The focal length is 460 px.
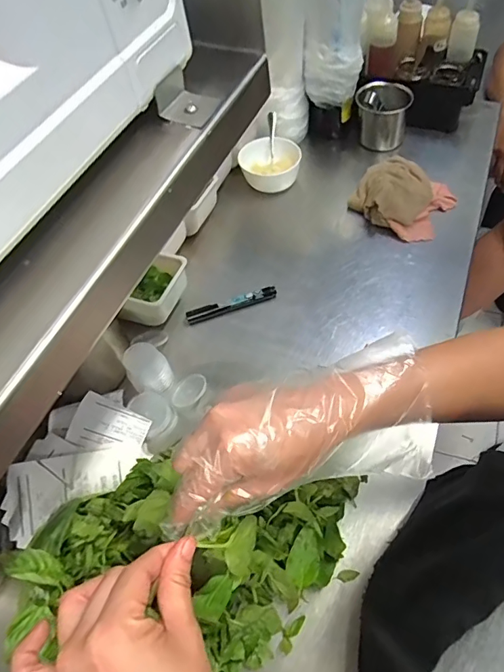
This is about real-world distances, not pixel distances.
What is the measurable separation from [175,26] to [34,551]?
0.417 metres

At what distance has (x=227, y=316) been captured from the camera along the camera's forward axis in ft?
2.222

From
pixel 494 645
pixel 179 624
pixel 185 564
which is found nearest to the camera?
pixel 494 645

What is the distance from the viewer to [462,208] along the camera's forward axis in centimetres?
75.2

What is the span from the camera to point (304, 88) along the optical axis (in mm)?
858

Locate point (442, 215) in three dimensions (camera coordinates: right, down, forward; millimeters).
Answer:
(321, -200, 742)

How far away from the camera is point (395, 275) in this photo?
682mm

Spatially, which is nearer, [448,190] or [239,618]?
[239,618]

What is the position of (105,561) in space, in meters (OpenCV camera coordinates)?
(-0.133, 0.211, 0.438)

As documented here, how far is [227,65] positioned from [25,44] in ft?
0.523

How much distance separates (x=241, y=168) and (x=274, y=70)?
0.559 feet

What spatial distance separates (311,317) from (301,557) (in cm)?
34.2

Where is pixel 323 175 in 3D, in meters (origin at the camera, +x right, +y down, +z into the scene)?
(0.152, -0.321, 0.936)

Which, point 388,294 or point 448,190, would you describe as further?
point 448,190

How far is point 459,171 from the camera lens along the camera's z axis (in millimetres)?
812

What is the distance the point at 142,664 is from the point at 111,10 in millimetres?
351

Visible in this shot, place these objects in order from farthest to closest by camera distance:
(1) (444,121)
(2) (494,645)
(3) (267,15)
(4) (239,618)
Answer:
(1) (444,121), (3) (267,15), (4) (239,618), (2) (494,645)

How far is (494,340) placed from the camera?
0.343 metres

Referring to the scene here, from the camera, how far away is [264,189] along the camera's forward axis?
2.764ft

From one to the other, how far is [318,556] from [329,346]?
28.7cm

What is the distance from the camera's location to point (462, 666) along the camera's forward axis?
0.648 ft

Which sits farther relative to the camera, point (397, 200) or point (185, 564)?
point (397, 200)

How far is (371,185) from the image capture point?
0.766 metres
